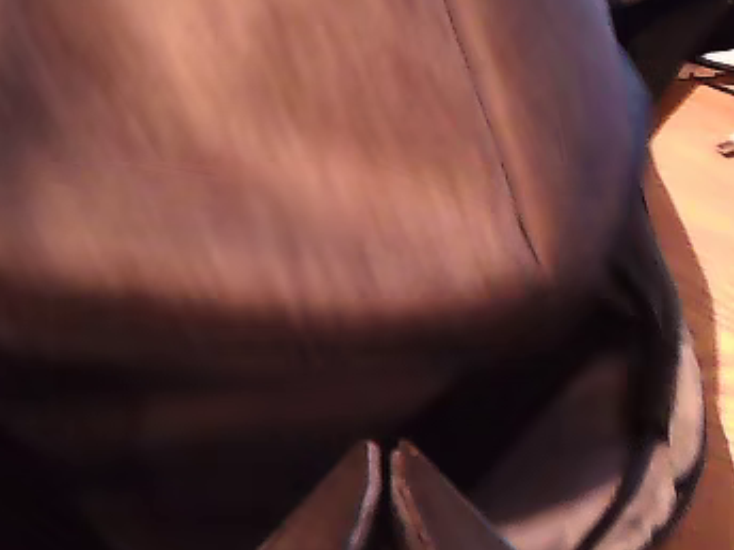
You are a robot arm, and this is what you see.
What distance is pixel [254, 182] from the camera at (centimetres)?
21.5 cm.
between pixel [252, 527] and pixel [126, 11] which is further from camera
Pixel [252, 527].
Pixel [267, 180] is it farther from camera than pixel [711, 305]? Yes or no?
No.
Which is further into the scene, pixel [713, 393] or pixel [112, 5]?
Pixel [713, 393].
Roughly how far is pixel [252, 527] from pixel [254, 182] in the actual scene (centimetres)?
10.6 cm.
